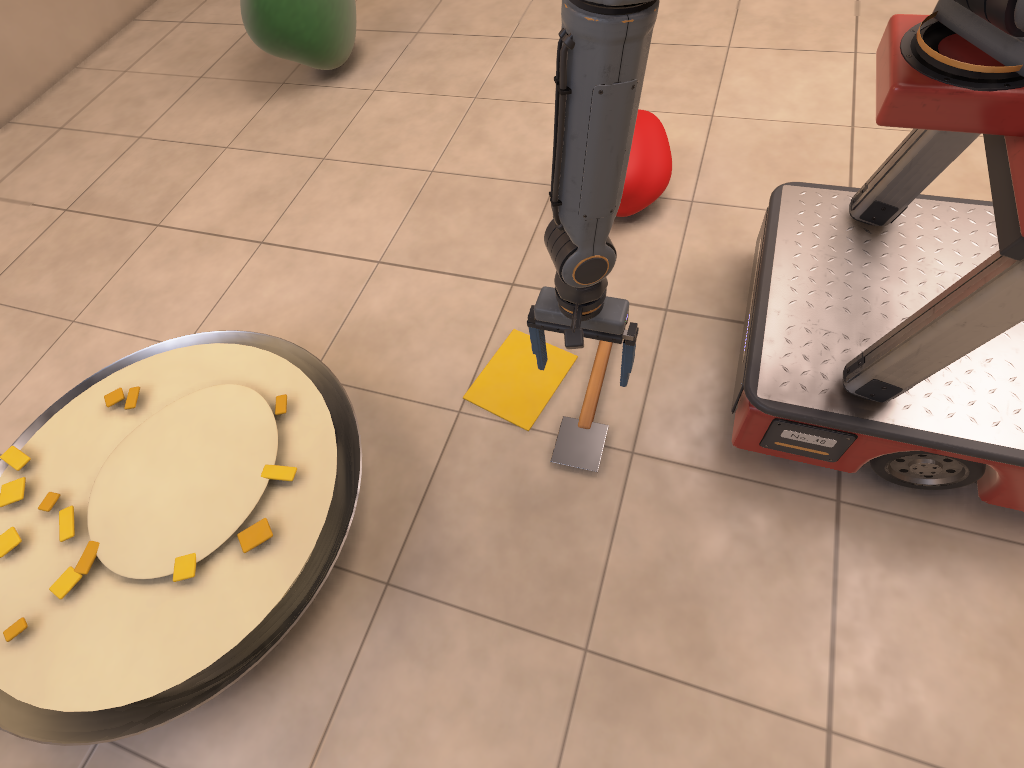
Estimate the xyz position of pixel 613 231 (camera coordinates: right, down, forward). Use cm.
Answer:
(24.4, -36.7, 136.6)

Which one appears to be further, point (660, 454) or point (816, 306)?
point (660, 454)

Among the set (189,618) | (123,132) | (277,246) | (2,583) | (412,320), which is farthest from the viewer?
(123,132)

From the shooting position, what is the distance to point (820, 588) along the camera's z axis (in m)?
0.895

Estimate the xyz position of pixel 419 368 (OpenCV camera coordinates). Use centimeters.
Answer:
(-19.8, -3.3, 121.7)

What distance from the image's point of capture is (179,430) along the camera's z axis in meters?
1.006

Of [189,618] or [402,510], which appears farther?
[402,510]

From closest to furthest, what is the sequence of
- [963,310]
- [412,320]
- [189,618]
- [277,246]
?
[963,310] → [189,618] → [412,320] → [277,246]

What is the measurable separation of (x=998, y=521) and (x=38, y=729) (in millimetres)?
1488

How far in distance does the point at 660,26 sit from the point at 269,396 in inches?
66.47

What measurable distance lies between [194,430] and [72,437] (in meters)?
0.261

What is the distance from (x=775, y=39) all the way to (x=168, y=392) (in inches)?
74.87

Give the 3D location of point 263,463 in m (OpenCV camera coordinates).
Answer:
(-0.417, 0.134, 0.954)

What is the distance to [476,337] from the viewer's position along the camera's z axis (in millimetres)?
1244

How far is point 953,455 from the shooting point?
32.10 inches

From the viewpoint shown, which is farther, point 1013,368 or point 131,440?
point 131,440

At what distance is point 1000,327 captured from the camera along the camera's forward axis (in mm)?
668

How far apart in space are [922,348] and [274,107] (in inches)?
75.41

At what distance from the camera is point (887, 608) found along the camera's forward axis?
2.850ft

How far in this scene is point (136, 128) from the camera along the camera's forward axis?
1.881m

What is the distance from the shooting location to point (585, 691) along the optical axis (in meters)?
0.858

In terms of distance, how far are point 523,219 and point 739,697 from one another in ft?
3.602

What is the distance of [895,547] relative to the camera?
0.914 m
